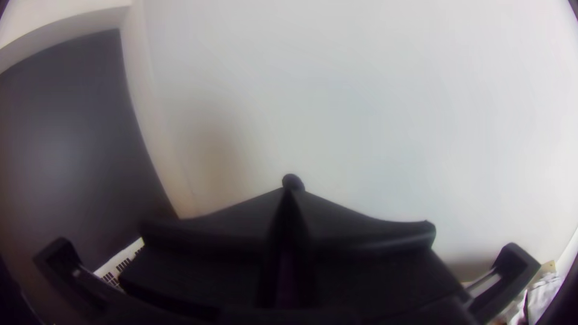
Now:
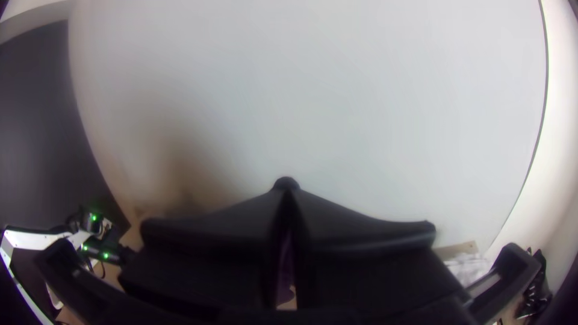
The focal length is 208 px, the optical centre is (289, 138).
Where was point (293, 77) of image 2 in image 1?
[427, 91]
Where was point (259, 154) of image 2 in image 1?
[378, 179]
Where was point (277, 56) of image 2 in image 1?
[410, 65]
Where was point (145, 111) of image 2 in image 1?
[225, 124]
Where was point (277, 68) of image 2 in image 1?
[409, 80]
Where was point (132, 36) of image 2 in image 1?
[205, 38]
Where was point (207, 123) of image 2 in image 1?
[314, 142]
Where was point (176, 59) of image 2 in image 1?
[270, 64]
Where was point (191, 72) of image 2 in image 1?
[293, 80]
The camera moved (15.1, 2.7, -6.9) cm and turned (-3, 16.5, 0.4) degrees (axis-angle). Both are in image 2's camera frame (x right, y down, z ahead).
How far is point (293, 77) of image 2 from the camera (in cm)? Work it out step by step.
In image 1: (427, 91)
Lens distortion: too large to triangulate
Depth by eye ≈ 44.5 cm
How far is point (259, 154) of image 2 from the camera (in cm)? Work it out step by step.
In image 1: (378, 179)
Lens distortion: too large to triangulate
Depth by eye ≈ 55.2 cm
